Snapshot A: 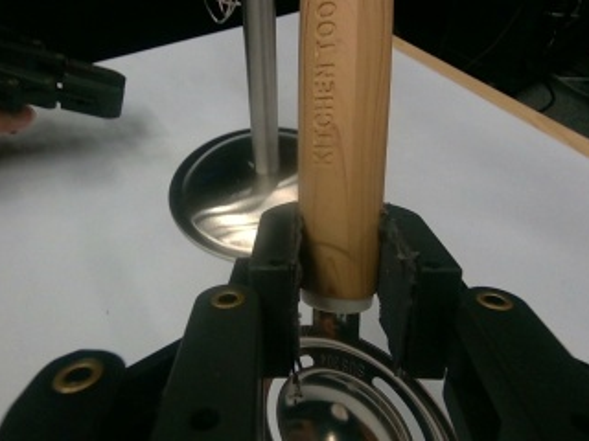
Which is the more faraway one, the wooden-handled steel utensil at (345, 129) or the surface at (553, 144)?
The surface at (553, 144).
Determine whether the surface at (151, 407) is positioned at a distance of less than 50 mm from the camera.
No.
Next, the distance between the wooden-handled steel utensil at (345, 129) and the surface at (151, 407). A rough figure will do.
Approx. 67 mm.
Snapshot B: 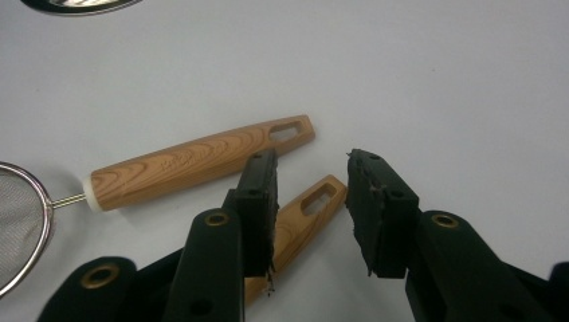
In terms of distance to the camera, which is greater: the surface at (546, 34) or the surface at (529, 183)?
The surface at (546, 34).
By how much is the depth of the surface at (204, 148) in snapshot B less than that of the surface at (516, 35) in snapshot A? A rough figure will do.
1178 mm.
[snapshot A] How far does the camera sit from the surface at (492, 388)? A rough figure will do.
Approx. 57 mm.
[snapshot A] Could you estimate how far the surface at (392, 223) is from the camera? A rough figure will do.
Approx. 93 mm.
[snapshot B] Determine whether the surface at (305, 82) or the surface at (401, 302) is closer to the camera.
The surface at (401, 302).
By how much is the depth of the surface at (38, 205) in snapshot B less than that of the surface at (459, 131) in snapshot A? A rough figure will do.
202 mm.
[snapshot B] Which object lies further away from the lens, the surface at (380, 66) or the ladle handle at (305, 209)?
The surface at (380, 66).
